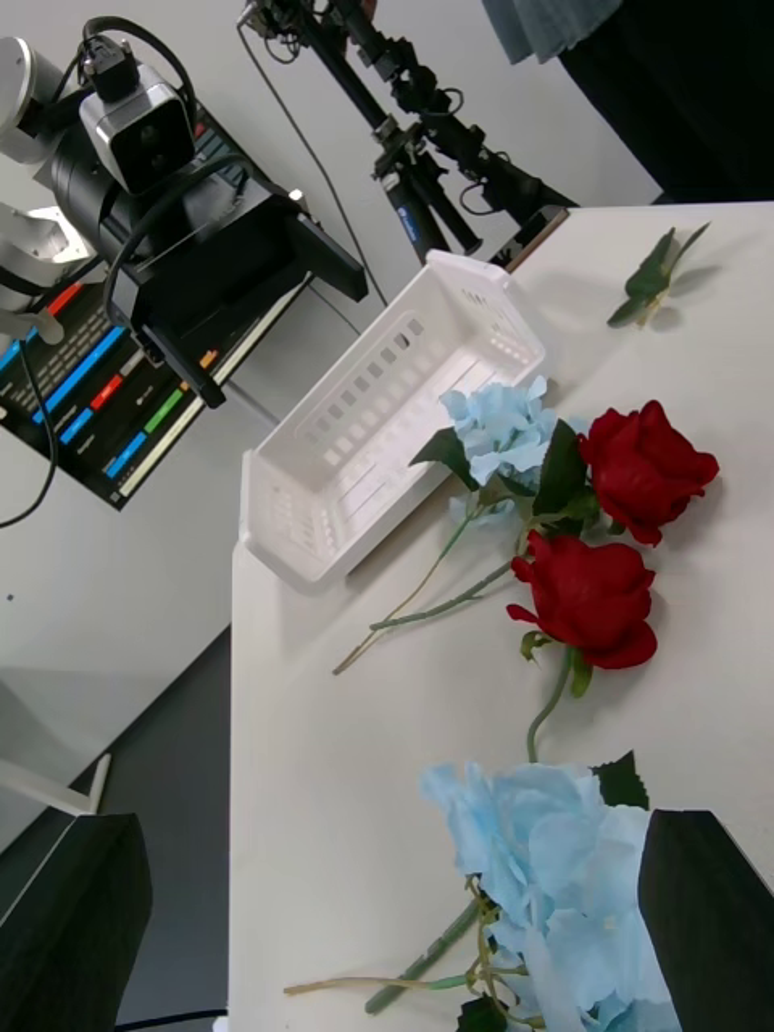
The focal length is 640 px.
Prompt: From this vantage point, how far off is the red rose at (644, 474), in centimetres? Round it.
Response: 38 centimetres.

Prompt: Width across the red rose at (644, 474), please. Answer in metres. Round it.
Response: 0.08 metres.

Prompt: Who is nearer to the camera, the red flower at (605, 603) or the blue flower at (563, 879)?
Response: The blue flower.

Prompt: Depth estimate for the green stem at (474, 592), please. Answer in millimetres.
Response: 512 millimetres.

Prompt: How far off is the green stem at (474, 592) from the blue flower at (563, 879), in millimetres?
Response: 278 millimetres.

